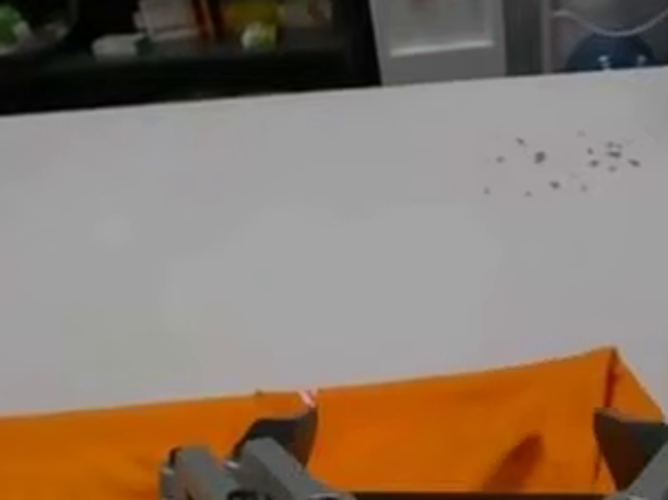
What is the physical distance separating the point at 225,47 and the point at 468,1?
0.649 m

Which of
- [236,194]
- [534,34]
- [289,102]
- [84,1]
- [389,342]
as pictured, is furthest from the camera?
[84,1]

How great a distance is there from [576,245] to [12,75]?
190.6cm

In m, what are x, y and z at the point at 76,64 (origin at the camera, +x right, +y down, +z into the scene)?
(-0.669, -0.486, 1.992)

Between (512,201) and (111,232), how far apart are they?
30.0 centimetres

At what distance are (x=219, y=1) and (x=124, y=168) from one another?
1.492m

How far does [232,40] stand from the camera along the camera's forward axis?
76.66 inches

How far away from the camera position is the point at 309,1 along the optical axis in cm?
191.5

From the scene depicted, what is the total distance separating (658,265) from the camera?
16.16 inches

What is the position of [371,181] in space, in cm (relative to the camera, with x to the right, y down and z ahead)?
(3.0, -5.2, 55.5)

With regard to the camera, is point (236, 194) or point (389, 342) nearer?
point (389, 342)

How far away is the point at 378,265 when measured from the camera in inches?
18.35

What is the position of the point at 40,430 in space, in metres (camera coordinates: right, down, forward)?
(-0.153, 0.096, 0.402)

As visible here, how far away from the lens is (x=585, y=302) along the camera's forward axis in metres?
0.397

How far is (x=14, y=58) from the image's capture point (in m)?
2.041

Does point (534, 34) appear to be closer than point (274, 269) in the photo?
No

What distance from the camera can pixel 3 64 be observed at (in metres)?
2.056

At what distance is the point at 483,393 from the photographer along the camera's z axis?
1.169 feet

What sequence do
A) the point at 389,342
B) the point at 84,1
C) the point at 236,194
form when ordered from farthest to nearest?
the point at 84,1, the point at 236,194, the point at 389,342

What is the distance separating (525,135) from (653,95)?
12.1 cm

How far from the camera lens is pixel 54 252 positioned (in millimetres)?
558

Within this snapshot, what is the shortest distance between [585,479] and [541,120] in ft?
1.162
